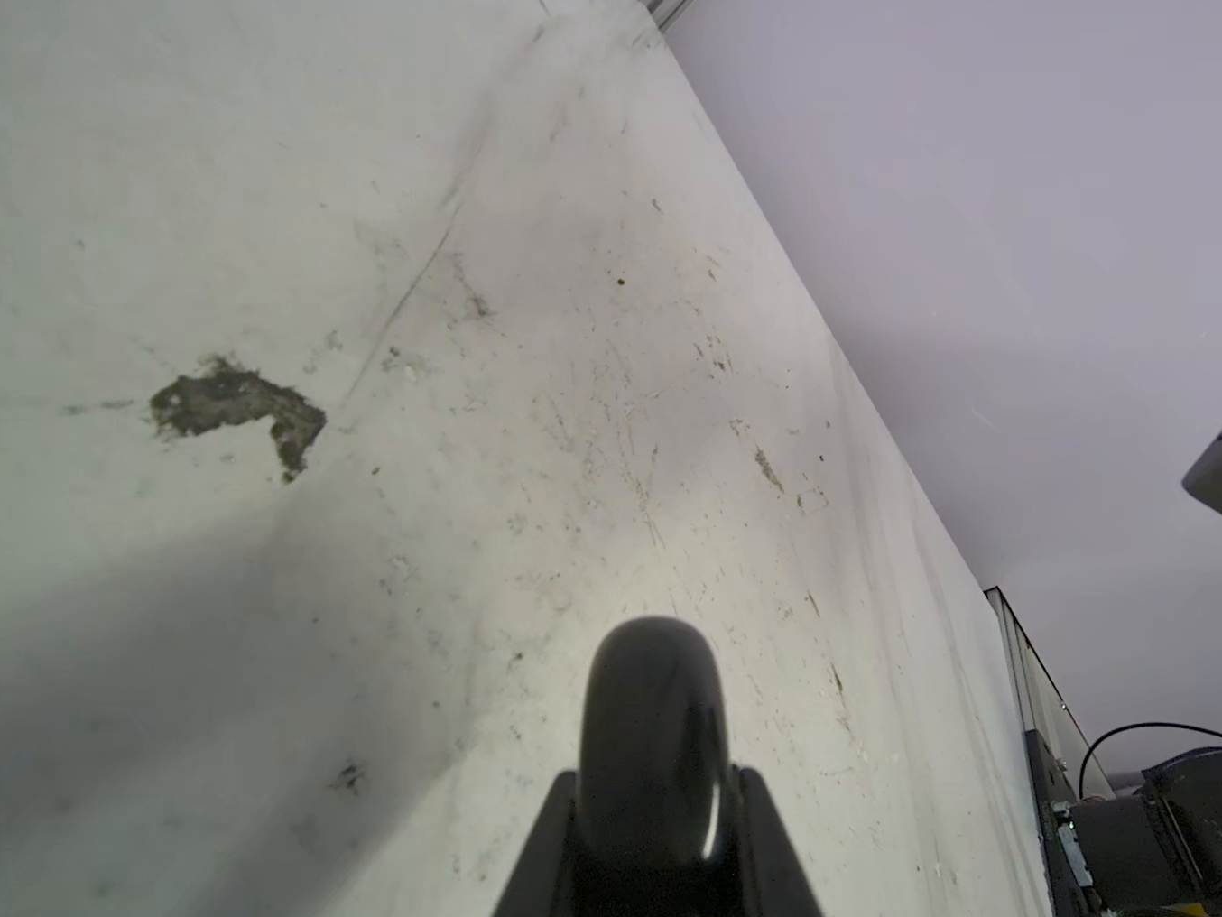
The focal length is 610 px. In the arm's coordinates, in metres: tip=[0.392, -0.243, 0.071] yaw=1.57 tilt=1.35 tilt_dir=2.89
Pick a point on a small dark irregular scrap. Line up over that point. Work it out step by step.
Small dark irregular scrap: pixel (231, 412)
Going straight down, the gripper lands at: (462, 870)
Error right in the picture ~ -0.076 m
Error up in the picture ~ 0.065 m
Picture right, in the arm's axes = (cos(yaw), sin(yaw)) = (cos(1.57), sin(1.57)) = (0.001, 1.000)
Picture up, in the arm's axes = (-sin(yaw), cos(yaw)) = (-1.000, 0.001)
Move = error right * picture right + error up * picture up = -0.076 * (0.001, 1.000) + 0.065 * (-1.000, 0.001) = (-0.065, -0.076) m
Target = tip + move = (0.392, -0.243) + (-0.065, -0.076) = (0.327, -0.319) m
Length of the move = sqrt((-0.065)**2 + (-0.076)**2) = 0.100 m
Already lined up (within 0.02 m)? 0.100 >= 0.02, so no
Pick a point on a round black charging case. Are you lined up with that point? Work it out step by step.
Round black charging case: pixel (654, 708)
Going straight down, the gripper lands at: (462, 870)
Error right in the picture ~ -0.020 m (measured parallel to the ground, though from here the point appears right of the landing spot)
Error up in the picture ~ 0.003 m
Picture right, in the arm's axes = (cos(yaw), sin(yaw)) = (cos(1.57), sin(1.57)) = (0.001, 1.000)
Picture up, in the arm's axes = (-sin(yaw), cos(yaw)) = (-1.000, 0.001)
Move = error right * picture right + error up * picture up = -0.020 * (0.001, 1.000) + 0.003 * (-1.000, 0.001) = (-0.003, -0.020) m
Target = tip + move = (0.392, -0.243) + (-0.003, -0.020) = (0.389, -0.263) m
Length of the move = sqrt((-0.003)**2 + (-0.020)**2) = 0.02022 m
Lined up (within 0.02 m)? 0.02022 >= 0.02, so no
